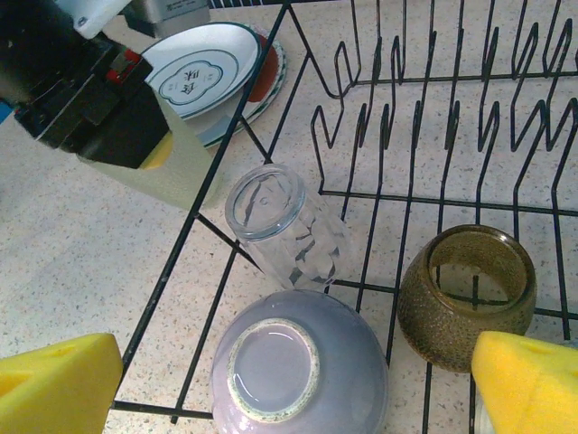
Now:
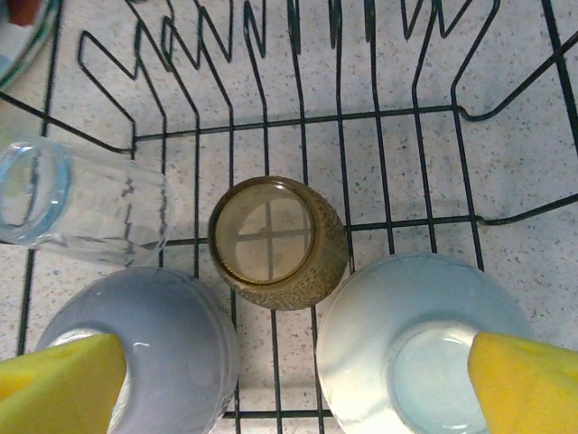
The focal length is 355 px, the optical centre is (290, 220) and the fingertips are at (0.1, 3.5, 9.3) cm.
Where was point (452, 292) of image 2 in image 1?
out of view
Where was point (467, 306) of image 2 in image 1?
out of view
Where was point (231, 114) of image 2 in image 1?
[411, 188]
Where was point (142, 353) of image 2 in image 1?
[330, 357]
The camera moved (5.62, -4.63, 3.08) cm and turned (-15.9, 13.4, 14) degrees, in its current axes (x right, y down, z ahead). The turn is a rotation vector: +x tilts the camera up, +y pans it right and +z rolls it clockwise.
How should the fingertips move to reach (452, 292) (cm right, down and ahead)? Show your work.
Match in image 1: out of view, so can't triangulate
Depth by eye ≈ 15.7 cm
Right of the camera = (x - centre x) × depth / focal length = (452 - 290) × 15.7 / 355 = 7.2 cm
Down from the camera = (y - centre y) × depth / focal length = (292 - 220) × 15.7 / 355 = 3.2 cm
From the fingertips = (right, down, depth) - fingertips = (7.2, 3.2, 15.7) - (0.1, 3.5, 9.3) = (7.1, -0.3, 6.4) cm
Between the fingers? no
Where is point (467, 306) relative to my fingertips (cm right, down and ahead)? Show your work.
Match in image 1: out of view, so can't triangulate
Depth by eye ≈ 15.2 cm
Right of the camera = (x - centre x) × depth / focal length = (467 - 290) × 15.2 / 355 = 7.6 cm
Down from the camera = (y - centre y) × depth / focal length = (306 - 220) × 15.2 / 355 = 3.7 cm
From the fingertips = (right, down, depth) - fingertips = (7.6, 3.7, 15.2) - (0.1, 3.5, 9.3) = (7.5, 0.2, 5.9) cm
Between the fingers? no
